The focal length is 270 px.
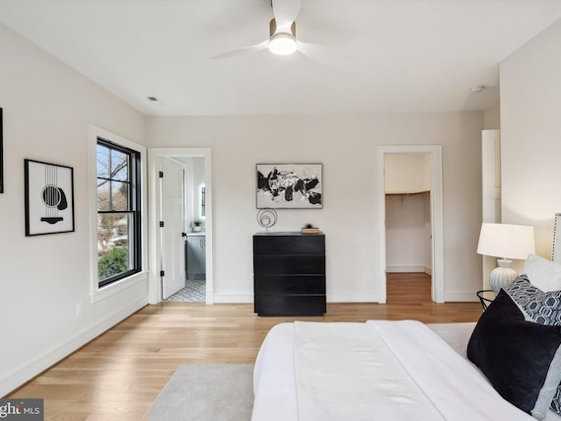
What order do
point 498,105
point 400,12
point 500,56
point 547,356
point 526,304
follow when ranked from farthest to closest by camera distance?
point 498,105 → point 500,56 → point 400,12 → point 526,304 → point 547,356

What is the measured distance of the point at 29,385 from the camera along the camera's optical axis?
7.02ft

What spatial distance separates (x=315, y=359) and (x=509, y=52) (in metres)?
2.92

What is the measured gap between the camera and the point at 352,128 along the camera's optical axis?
379 centimetres

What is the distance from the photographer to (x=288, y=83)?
114 inches

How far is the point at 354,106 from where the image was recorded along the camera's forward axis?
11.6 feet

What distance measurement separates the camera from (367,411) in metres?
0.95

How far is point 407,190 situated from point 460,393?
15.6 feet

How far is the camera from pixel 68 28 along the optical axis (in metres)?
2.07

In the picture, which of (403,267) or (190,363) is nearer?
(190,363)

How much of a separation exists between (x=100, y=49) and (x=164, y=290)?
3026 millimetres

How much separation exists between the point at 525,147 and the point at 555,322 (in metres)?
1.67

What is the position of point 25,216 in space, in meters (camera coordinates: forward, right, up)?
(2.19, -1.96, -0.04)

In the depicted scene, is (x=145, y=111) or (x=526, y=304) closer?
(x=526, y=304)

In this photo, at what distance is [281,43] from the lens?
69.6 inches

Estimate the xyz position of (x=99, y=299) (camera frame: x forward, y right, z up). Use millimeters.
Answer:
(2968, -1902, -933)

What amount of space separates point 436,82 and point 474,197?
1761 millimetres

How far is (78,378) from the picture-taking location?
2.24 metres

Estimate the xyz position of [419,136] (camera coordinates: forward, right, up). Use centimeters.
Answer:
(373, 193, 102)

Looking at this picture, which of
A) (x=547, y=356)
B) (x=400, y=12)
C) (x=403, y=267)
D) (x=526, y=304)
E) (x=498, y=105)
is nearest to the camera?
(x=547, y=356)

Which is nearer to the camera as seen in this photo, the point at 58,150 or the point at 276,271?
the point at 58,150

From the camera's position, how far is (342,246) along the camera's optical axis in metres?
3.79
